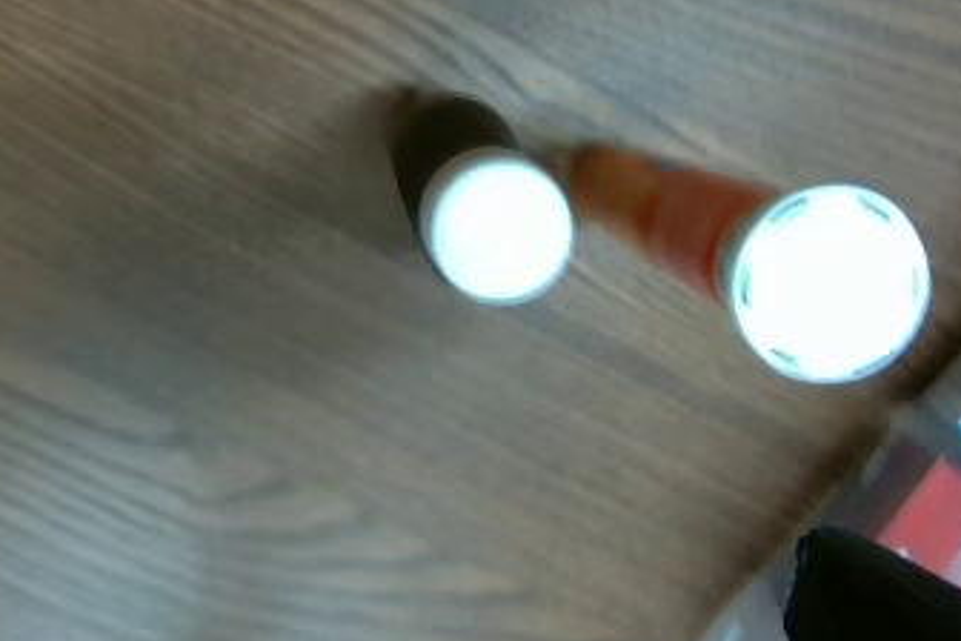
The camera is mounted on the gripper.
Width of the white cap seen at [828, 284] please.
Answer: approx. 3.4cm
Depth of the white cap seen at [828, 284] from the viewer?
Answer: approx. 16.2cm
